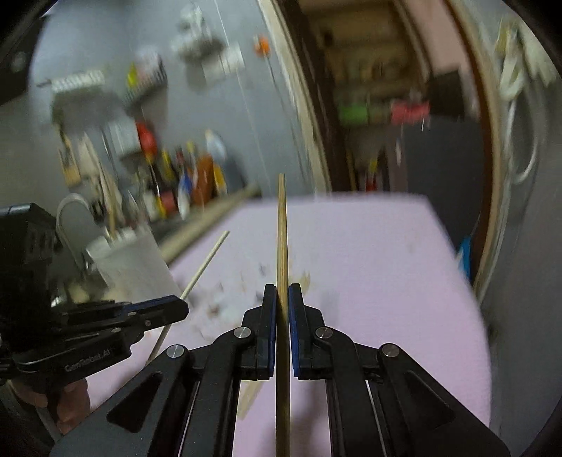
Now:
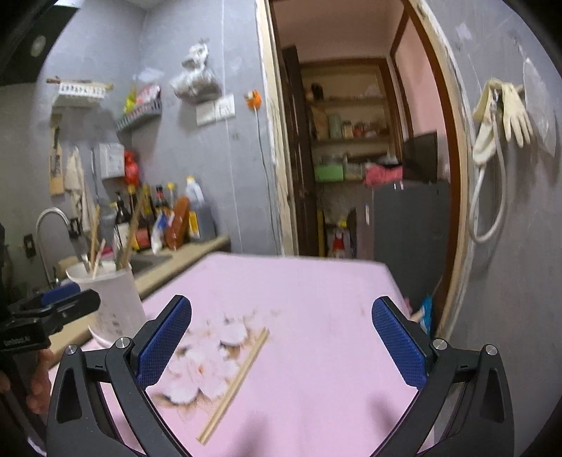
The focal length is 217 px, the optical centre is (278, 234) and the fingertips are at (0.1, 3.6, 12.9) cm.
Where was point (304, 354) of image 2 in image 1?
[351, 297]
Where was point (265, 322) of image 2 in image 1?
[304, 266]
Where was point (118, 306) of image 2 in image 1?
[141, 271]
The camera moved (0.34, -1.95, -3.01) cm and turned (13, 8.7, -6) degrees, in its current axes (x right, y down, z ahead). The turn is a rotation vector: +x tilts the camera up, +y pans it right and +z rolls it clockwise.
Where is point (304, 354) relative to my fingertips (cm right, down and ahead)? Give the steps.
In image 1: (351, 297)
Lens distortion: too large to triangulate
Estimated depth ≈ 23.4 cm
Right of the camera ≈ 3.2 cm
Down from the camera ≈ 14.6 cm
From the fingertips = (right, down, depth) − fingertips = (3.2, 14.6, 23.4) − (0.1, 3.6, 12.9) = (3.1, 11.0, 10.5) cm
Would closing now pinch that exact spot? no
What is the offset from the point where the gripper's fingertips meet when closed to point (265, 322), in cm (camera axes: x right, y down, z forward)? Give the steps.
In image 1: (304, 266)
Lens distortion: small
Corrected for the turn = (304, 266) rotated by (-13, -8.7, 6) degrees = (265, 320)
Shift in y = 320 − 322 = -2 px, too small to triangulate
Estimated depth ≈ 30.8 cm
Right of the camera ≈ -2.1 cm
Down from the camera ≈ 13.2 cm
From the fingertips = (right, down, depth) − fingertips = (-2.1, 13.2, 30.8) − (0.1, 3.6, 12.9) = (-2.2, 9.6, 17.9) cm
Would closing now pinch that exact spot? no
